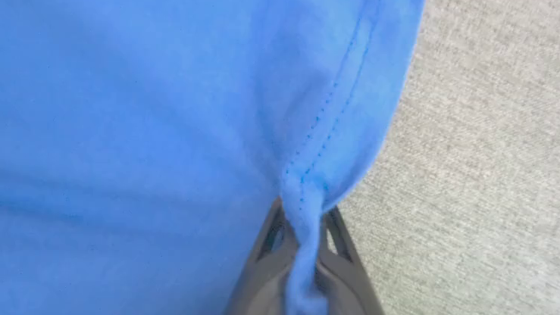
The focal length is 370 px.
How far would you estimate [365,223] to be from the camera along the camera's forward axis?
12.1 cm

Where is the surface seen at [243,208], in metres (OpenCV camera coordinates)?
(-0.010, 0.015, 0.108)

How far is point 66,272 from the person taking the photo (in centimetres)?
10.8

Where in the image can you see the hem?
[349, 73]

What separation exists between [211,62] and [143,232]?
0.054 meters

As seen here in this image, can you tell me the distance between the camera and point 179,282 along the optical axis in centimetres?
10.8

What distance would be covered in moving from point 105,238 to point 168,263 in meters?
0.020

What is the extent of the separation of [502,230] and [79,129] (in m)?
0.137

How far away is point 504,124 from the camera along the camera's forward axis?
0.124 metres

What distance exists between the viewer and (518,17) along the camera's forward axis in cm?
13.0

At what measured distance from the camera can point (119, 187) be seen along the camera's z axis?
0.110 meters

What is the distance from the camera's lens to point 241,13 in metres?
0.114

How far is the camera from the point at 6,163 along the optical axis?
111 mm

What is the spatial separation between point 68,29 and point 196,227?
73 mm

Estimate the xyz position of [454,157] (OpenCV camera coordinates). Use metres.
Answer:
(0.058, 0.000, 0.123)
